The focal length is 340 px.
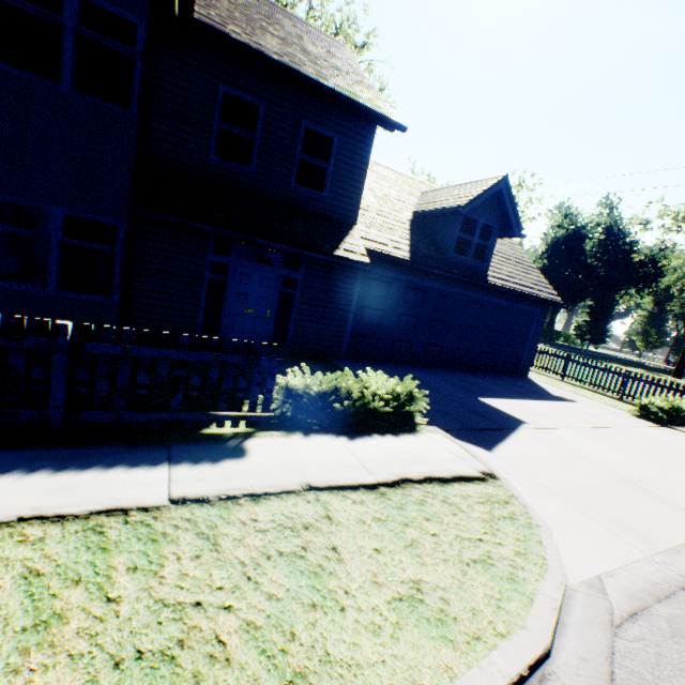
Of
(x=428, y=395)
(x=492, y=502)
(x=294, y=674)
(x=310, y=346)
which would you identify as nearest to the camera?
(x=294, y=674)

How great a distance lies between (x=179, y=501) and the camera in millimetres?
3078

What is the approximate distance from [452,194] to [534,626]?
12991mm

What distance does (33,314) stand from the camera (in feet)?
21.0

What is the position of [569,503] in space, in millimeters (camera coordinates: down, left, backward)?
(2188, -3089, -4652)

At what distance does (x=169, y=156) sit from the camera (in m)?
7.67

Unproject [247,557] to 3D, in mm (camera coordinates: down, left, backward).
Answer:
(1652, 729, -2637)

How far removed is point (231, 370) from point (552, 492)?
478 centimetres

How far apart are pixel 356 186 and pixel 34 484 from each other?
9.37 m

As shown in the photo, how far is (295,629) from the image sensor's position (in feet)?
7.13

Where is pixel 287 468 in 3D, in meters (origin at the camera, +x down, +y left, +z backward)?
(1.46, 0.64, -3.96)

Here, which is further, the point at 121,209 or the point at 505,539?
the point at 121,209

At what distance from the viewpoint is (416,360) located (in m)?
12.4

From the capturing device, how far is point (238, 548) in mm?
2697

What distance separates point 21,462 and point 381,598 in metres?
3.38

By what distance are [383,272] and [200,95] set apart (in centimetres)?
639

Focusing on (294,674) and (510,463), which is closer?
(294,674)

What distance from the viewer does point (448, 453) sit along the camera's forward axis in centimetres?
530

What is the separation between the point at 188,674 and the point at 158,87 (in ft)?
31.4

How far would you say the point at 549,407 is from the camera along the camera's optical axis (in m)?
10.3

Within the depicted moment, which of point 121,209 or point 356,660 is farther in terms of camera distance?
point 121,209

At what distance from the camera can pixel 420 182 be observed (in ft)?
53.2

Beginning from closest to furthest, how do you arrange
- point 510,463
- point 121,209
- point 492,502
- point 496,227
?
point 492,502
point 510,463
point 121,209
point 496,227
